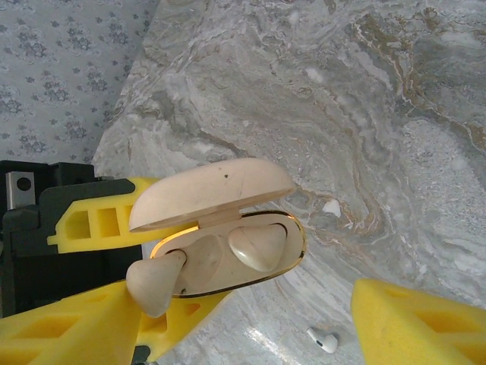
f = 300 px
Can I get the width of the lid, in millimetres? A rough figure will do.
18
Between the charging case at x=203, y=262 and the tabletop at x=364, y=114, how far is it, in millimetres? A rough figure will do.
307
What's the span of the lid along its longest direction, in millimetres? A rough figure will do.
49
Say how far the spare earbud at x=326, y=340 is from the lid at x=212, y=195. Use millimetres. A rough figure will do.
282
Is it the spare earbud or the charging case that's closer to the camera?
charging case
